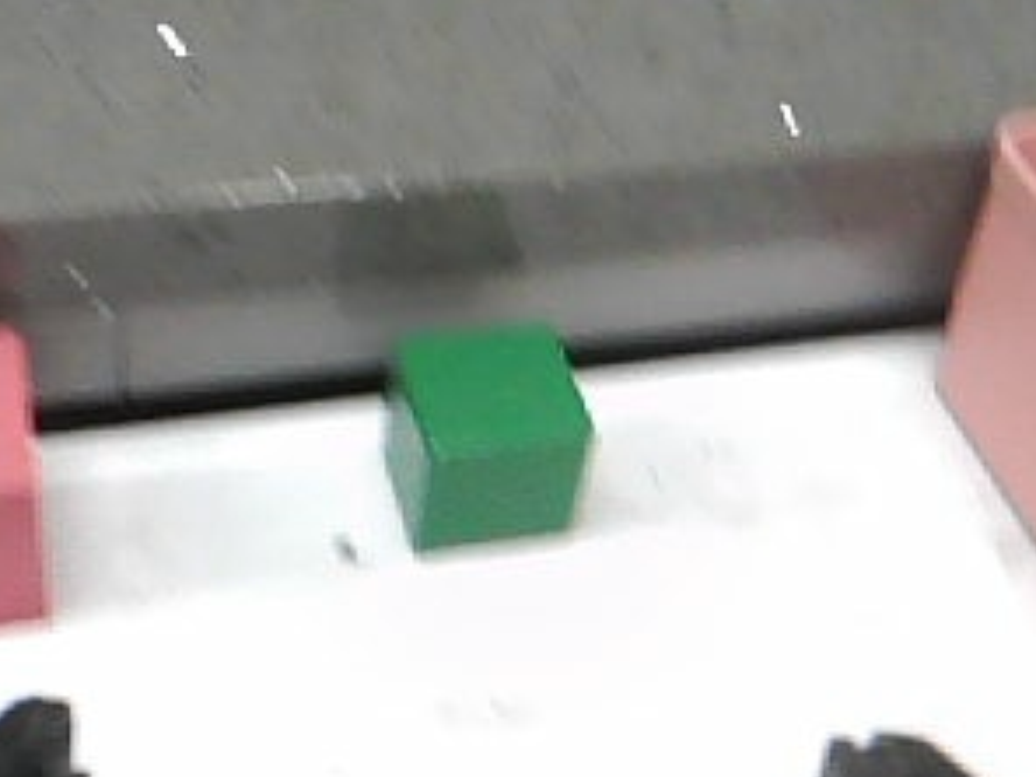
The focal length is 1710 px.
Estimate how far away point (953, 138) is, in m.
0.523
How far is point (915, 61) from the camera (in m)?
0.552
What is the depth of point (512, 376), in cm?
49.3
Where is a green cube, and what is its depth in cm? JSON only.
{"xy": [484, 407], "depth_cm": 48.3}
